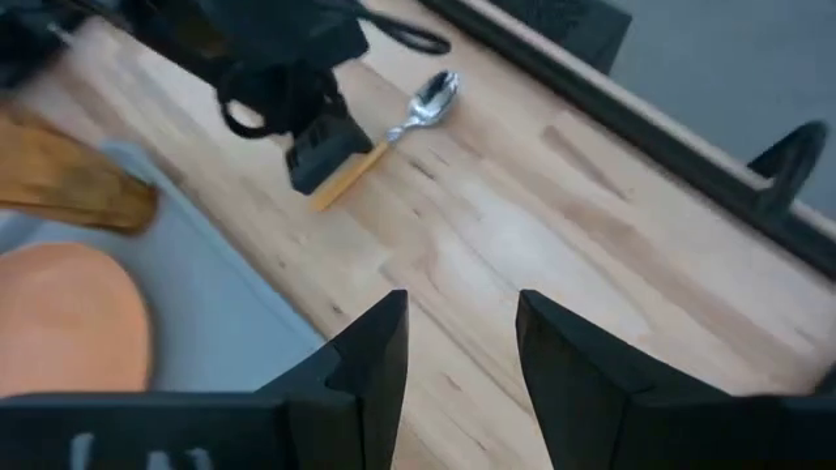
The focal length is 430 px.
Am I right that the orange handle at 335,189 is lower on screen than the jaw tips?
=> No.
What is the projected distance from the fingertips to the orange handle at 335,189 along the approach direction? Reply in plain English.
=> The orange handle at 335,189: 32.3 cm.
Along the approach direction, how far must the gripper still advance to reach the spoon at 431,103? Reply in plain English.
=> I'd say 36.7 cm.
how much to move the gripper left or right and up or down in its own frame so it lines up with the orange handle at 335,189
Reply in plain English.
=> Move the gripper 9.9 cm to the left and 5.0 cm down.
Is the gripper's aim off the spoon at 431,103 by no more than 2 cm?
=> no
